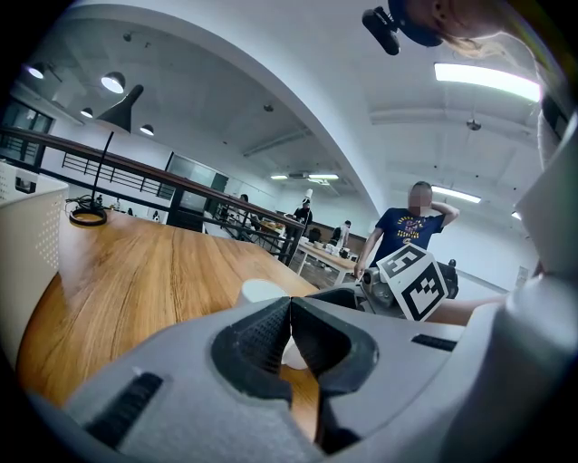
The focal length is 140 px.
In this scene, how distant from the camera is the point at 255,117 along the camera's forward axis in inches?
119.21

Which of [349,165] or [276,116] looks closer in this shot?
[349,165]

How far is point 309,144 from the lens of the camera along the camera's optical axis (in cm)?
356.0

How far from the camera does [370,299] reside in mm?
155

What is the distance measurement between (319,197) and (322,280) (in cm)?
362.4

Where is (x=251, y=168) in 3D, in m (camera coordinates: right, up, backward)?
(-1.688, 2.857, -5.679)

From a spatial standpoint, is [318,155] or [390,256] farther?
[318,155]

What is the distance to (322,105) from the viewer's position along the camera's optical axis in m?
1.209

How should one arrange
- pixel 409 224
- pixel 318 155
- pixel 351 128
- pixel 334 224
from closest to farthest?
pixel 409 224, pixel 351 128, pixel 318 155, pixel 334 224

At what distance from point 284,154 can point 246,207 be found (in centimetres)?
438.9

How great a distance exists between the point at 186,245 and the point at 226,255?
149 millimetres

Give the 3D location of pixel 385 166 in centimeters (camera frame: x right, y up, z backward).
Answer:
(256.8, 173.7, -297.8)

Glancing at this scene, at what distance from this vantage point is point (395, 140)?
6.988 feet

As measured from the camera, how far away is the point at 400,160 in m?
2.586

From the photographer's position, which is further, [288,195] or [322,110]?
[288,195]

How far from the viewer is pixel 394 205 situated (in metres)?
3.682

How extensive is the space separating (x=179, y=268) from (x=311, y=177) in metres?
4.908

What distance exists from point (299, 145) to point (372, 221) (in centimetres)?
337.5

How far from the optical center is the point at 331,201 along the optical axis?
5.179 metres

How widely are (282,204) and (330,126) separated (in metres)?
5.163

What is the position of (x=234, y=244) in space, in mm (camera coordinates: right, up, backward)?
(-281, -65, -669)

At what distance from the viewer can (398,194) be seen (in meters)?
3.635

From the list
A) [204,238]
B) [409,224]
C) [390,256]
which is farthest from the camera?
[409,224]
